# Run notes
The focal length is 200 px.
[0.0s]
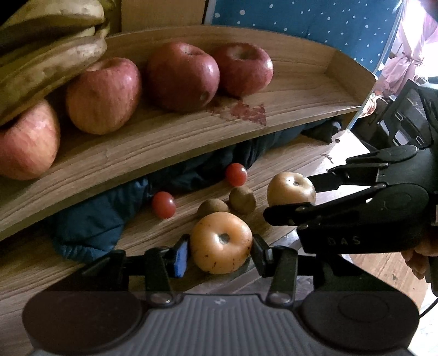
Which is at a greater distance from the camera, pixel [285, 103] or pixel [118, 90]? Pixel [285, 103].
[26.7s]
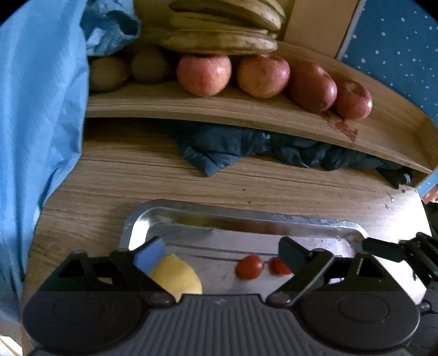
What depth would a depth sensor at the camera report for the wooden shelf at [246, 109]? 229 millimetres.
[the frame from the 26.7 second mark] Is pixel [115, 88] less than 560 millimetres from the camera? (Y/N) Y.
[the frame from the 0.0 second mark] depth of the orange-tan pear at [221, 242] 137 millimetres.
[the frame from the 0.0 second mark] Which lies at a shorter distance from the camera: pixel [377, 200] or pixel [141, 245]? Pixel [377, 200].
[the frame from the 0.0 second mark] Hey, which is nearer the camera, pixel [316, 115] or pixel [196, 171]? Pixel [196, 171].
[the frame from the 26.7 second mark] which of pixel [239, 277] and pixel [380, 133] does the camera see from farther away Pixel [380, 133].
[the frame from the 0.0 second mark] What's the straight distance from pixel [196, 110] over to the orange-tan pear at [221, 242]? 122 millimetres.
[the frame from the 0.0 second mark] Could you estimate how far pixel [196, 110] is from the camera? 182 millimetres.
